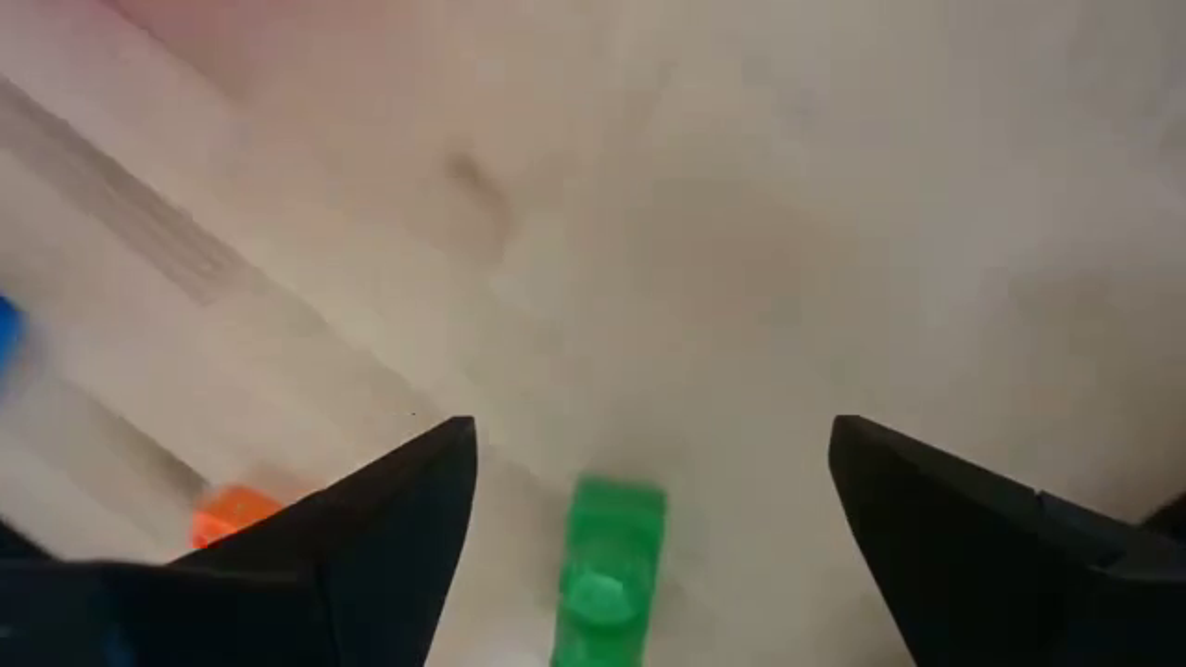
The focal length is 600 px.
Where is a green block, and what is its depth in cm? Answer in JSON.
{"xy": [612, 567], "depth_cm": 18.2}
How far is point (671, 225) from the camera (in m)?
0.177
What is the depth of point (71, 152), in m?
0.213
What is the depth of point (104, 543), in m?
0.274
